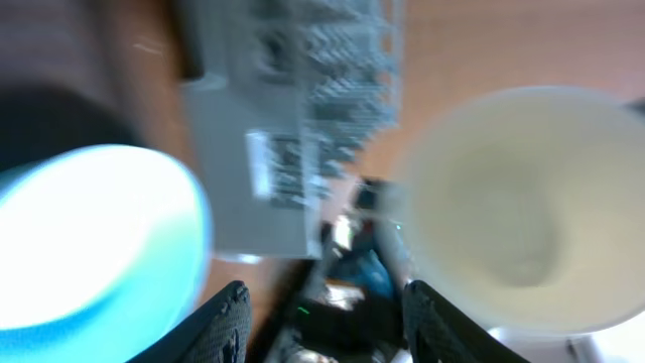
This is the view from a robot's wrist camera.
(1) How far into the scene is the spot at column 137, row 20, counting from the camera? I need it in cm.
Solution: The camera is 20.9 cm from the spot at column 137, row 20.
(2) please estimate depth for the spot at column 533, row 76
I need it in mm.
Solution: Close to 716 mm.
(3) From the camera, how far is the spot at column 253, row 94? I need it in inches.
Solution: I'd say 9.2 in.
